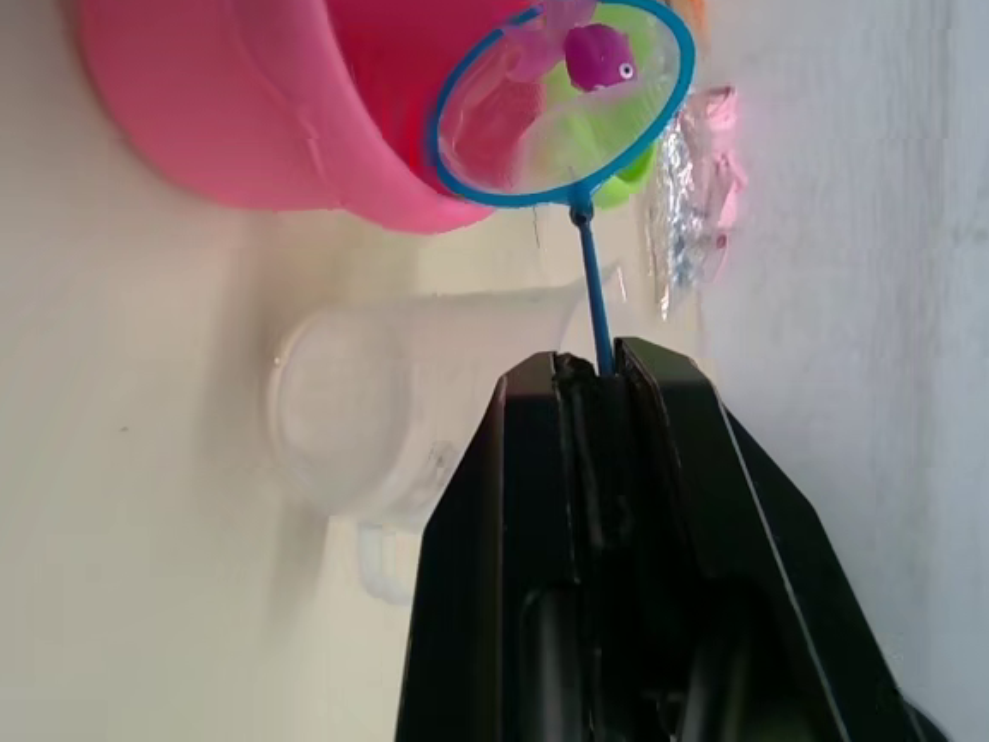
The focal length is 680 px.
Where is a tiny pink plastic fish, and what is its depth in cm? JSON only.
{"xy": [593, 48], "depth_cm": 16.2}
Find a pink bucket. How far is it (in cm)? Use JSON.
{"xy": [269, 57], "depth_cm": 12.9}
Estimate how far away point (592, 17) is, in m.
0.169
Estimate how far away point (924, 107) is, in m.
0.587
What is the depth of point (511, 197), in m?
0.156
